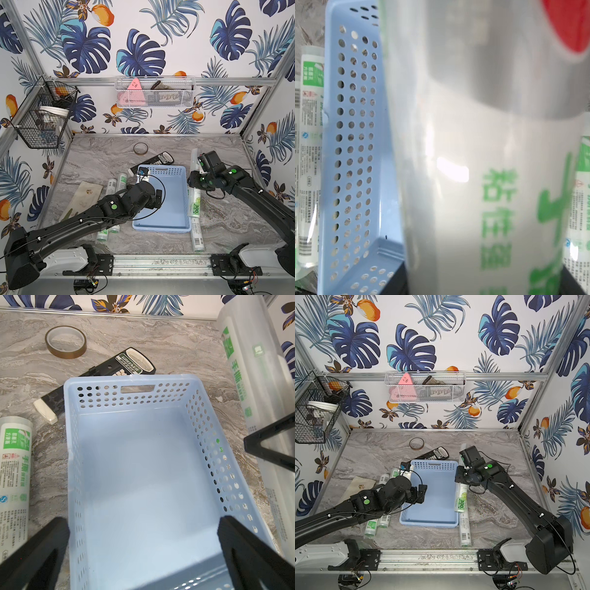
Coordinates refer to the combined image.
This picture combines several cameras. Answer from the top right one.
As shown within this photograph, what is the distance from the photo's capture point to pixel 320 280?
0.276 m

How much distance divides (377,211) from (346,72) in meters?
0.187

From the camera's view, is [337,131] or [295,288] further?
[295,288]

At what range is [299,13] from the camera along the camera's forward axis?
40.0cm

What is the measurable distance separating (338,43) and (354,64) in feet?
0.088

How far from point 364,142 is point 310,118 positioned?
0.097 metres

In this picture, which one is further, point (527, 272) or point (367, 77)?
point (367, 77)

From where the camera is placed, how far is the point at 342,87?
0.280 meters

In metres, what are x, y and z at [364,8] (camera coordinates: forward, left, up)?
(0.252, 0.087, 0.152)

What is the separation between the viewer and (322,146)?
10.51 inches

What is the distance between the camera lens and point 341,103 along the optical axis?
28.1 centimetres

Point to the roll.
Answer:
(485, 146)

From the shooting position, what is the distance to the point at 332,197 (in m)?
0.279

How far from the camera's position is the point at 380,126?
324 mm

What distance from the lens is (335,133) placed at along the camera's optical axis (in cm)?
27.7

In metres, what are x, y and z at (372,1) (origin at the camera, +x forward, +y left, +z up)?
(0.237, 0.074, 0.150)

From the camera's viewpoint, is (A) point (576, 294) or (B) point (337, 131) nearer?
(A) point (576, 294)

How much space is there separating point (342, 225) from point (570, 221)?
27.1 cm
